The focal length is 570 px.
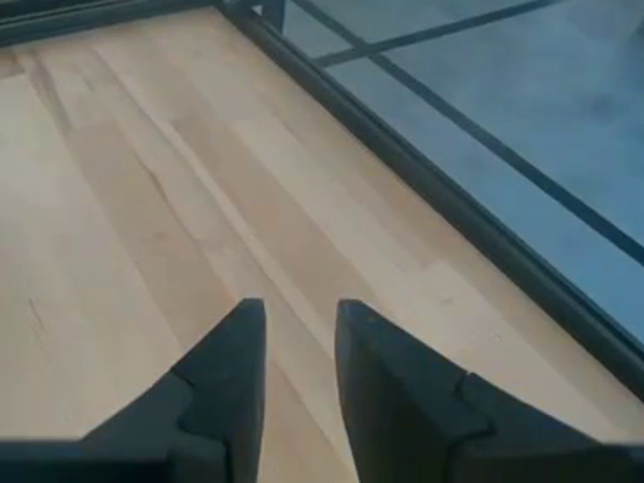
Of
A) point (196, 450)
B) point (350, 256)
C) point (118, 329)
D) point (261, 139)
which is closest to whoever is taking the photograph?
point (196, 450)

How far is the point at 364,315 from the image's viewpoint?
0.097 meters

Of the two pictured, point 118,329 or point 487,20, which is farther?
point 487,20

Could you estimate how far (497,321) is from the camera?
1.378 ft

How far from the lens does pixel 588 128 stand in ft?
7.396

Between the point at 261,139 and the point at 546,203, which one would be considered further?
the point at 546,203

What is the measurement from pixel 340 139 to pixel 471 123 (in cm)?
175.4

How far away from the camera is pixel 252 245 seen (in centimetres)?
42.9

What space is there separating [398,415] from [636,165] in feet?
7.688

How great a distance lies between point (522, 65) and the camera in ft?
8.284

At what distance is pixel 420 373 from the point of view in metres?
0.075

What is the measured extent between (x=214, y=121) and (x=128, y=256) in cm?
17.8

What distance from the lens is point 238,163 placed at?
49.1 centimetres

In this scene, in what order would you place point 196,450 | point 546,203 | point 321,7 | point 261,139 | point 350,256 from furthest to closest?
point 321,7
point 546,203
point 261,139
point 350,256
point 196,450

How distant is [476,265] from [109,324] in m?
0.276

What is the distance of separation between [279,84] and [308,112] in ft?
0.177

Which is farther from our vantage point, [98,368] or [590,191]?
[590,191]

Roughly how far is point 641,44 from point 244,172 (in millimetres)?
2901

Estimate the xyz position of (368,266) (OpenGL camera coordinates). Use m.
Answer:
(0.033, -0.019, -0.436)

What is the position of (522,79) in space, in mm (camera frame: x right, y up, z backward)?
(814, 667, -2445)

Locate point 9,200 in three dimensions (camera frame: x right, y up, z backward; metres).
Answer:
(-0.245, 0.032, -0.416)

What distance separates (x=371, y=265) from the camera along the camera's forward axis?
0.436 m

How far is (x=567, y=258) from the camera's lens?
5.754 feet
